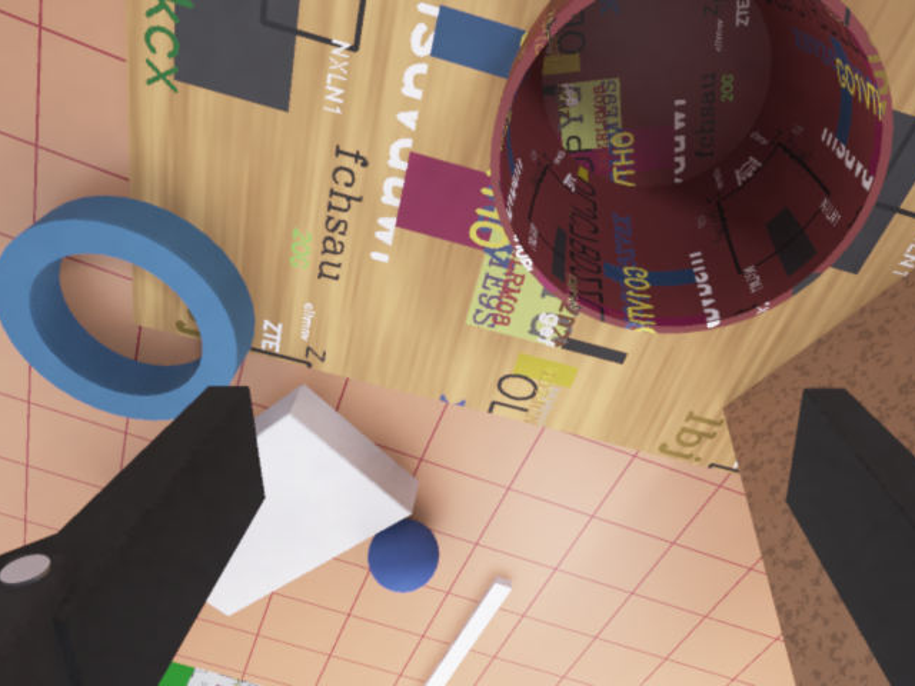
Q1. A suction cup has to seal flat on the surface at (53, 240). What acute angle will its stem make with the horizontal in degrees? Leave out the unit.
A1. 90

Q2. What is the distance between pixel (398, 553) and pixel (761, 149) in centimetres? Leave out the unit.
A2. 26.9

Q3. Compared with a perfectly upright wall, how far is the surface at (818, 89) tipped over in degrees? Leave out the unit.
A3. 7

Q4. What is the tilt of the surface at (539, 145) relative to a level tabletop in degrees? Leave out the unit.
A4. 79

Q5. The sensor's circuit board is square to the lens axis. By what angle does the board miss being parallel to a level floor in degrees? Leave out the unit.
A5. 36

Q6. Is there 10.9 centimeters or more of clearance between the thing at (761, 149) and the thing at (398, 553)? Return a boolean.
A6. True

